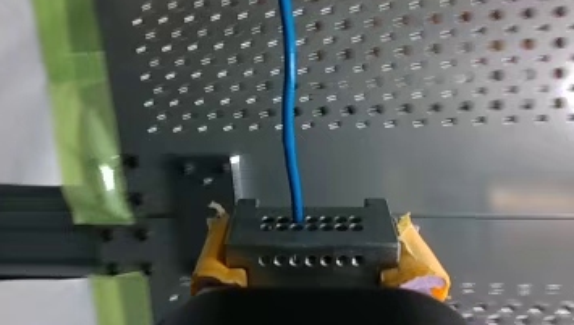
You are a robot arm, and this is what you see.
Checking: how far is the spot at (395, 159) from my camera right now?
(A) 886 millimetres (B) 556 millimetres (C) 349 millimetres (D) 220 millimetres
C
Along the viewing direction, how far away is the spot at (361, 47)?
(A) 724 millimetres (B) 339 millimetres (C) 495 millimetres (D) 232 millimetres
B
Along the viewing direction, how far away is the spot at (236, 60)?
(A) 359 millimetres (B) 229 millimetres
A
